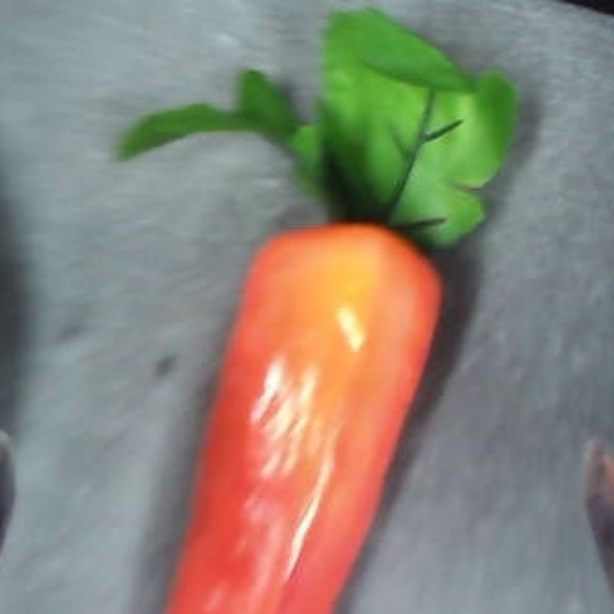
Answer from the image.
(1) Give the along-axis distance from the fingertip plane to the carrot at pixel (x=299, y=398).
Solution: Approximately 1.9 centimetres
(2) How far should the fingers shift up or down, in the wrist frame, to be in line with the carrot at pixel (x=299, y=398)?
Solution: Up: 0.2 centimetres
